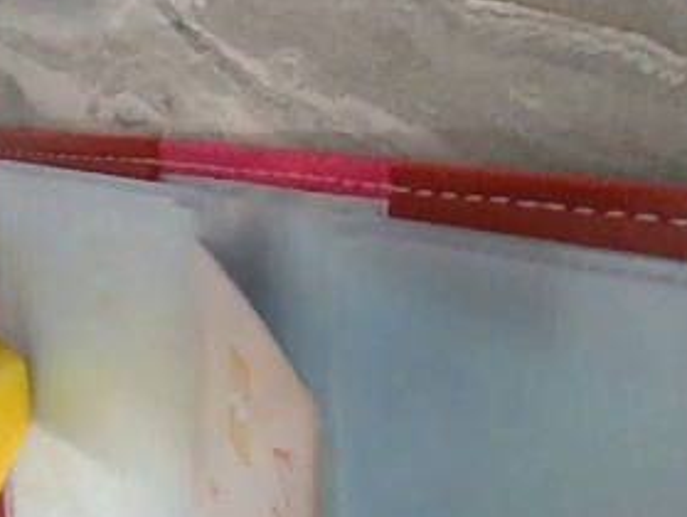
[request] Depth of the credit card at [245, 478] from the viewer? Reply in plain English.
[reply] Looks like 11.8 centimeters.
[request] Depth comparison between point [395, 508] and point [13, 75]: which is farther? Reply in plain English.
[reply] Point [13, 75] is deeper.
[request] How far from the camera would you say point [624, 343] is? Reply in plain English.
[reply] The camera is 9.1 centimeters from point [624, 343].
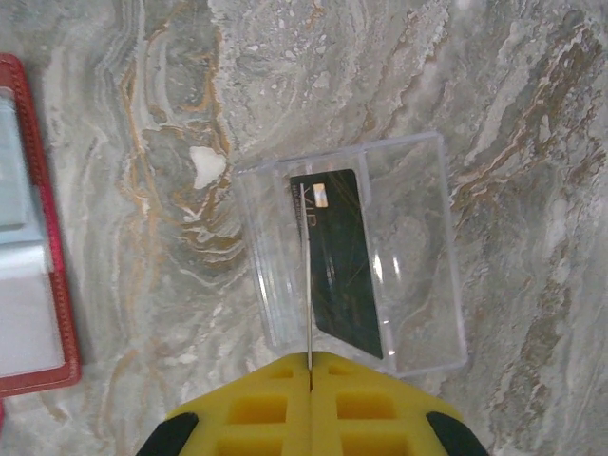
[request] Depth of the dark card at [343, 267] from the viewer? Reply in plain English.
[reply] Looks like 16.7 centimeters.
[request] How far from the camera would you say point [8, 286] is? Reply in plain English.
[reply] The camera is 17.5 centimeters from point [8, 286].
